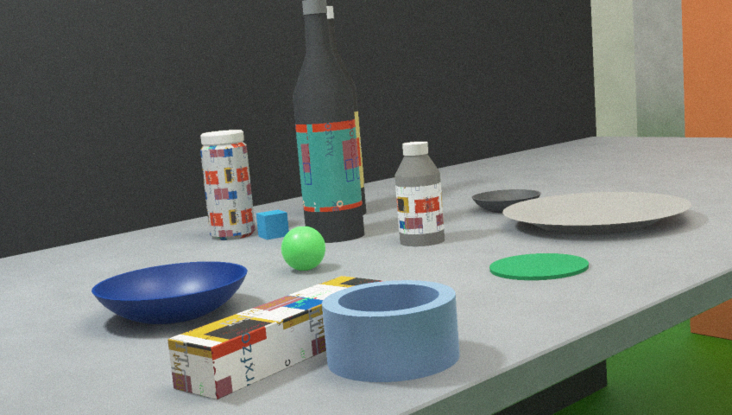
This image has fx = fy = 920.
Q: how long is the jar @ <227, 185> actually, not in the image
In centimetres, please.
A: 14.5cm
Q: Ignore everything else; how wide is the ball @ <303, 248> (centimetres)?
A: 4.7cm
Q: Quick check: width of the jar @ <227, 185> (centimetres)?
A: 5.9cm
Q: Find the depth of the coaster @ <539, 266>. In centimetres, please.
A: 92.3cm
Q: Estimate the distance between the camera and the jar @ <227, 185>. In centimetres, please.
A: 121.2cm
